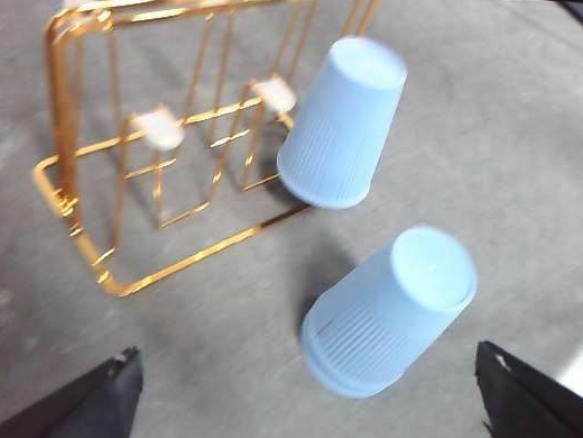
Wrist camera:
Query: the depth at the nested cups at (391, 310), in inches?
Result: Roughly 11.9in.
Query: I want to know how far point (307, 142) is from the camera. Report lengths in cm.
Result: Roughly 40.2cm.
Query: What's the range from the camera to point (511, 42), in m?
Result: Roughly 0.770m.
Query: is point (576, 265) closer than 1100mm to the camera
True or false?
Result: True.
